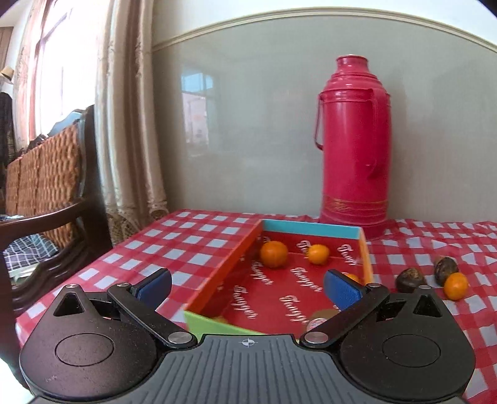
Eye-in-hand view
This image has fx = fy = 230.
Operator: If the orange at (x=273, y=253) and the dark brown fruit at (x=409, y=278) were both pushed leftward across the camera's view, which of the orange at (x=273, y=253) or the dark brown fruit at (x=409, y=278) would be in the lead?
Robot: The orange.
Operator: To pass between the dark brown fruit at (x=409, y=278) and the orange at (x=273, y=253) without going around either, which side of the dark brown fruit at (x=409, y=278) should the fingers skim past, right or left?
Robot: Left.
